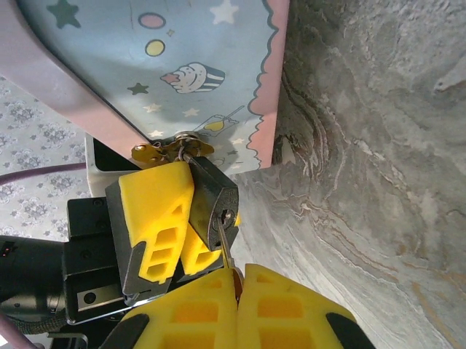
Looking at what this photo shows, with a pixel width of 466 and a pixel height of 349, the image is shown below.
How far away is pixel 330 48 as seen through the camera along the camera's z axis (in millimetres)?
116

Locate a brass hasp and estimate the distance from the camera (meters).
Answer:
(169, 150), 0.133 meters

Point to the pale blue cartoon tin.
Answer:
(146,66)

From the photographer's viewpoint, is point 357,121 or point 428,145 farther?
point 357,121

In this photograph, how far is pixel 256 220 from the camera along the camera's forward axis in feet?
0.948

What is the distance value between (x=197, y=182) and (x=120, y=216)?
0.041m

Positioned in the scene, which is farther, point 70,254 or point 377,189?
point 70,254

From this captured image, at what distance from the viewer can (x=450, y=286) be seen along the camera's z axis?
77 millimetres

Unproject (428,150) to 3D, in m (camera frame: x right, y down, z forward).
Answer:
(0.054, -0.007, 0.078)

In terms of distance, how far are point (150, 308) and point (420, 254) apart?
0.258 ft

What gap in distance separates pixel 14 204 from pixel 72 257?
26.26 inches

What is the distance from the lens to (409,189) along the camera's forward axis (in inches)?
3.38

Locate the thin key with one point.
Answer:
(224,245)

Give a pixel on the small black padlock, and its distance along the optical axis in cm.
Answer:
(211, 190), 11.8 cm

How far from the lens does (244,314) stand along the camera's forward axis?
0.063m

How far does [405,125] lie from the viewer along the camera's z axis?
8.4 cm

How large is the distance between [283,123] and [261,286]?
12.3 centimetres

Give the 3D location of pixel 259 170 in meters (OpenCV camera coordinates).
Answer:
(0.022, -0.004, 0.248)

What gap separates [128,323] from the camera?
61 millimetres

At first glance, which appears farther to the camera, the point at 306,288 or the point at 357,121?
the point at 357,121

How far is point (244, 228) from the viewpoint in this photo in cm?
35.1
